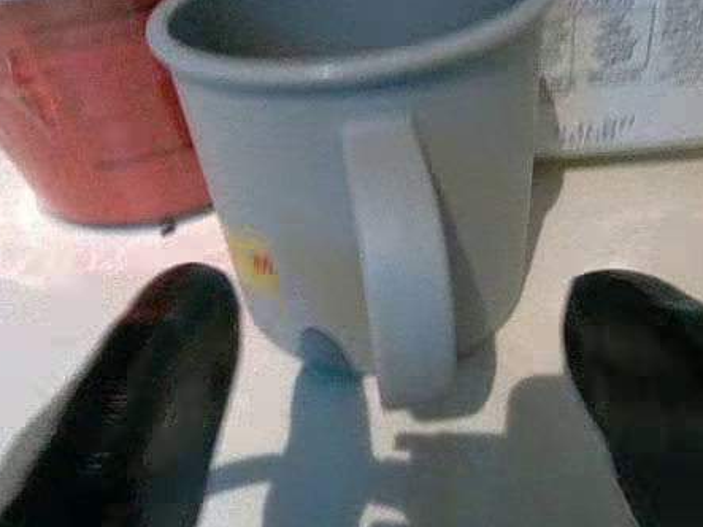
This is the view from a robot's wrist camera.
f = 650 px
If a divider were set up midway between the handle and the red cup, which compartment would the red cup end up in, from the camera's view: right or left? Answer: left
Using the usual image convention with the origin at the top-left corner, which has a greater row index: the handle or the mug? Answer: the handle
Would it be a mistake to describe the mug as being to the left of the red cup in this photo? Answer: yes
Cutting a taut straight cable from the camera to each object, which object, the handle or the red cup, gets the shorter cable? Answer: the handle
If something moved straight from the lens to each object at the same pace, which trip, to the handle or the red cup, would be slower? Answer: the red cup
